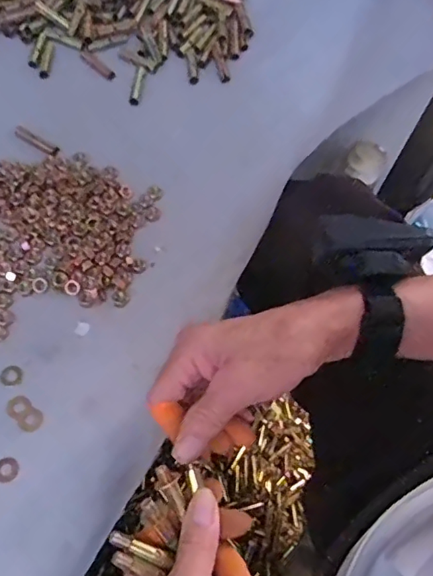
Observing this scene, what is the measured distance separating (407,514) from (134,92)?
0.442 meters

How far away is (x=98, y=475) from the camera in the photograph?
1.188ft

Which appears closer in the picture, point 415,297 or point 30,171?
point 415,297

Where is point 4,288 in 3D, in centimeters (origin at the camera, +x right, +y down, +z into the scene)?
(-17.0, 0.1, 41.6)

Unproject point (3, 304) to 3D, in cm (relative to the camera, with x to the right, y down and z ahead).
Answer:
(-16.9, 1.3, 40.9)

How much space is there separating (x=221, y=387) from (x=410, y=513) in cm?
20.4

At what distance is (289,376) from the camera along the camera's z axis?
30.9 centimetres

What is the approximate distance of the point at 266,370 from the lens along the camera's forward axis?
0.303 m

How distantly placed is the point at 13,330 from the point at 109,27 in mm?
349

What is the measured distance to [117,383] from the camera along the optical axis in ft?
1.290

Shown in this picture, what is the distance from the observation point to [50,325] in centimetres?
40.5

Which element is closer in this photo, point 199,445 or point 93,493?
point 199,445

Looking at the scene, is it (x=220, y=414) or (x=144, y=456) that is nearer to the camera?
(x=220, y=414)

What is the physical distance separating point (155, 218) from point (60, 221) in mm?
81

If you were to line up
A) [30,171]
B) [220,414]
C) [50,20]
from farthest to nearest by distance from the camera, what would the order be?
[50,20], [30,171], [220,414]

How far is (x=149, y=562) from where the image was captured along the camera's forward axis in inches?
11.38

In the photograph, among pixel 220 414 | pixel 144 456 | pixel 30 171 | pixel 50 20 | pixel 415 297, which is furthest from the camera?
pixel 50 20

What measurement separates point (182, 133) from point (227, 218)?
0.099 meters

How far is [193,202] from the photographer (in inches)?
19.21

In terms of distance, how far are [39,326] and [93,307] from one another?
4.5 cm

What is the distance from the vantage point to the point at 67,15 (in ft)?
1.868

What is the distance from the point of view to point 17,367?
388 mm

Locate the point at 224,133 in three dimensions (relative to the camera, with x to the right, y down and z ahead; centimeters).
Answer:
(0.6, -15.2, 55.0)
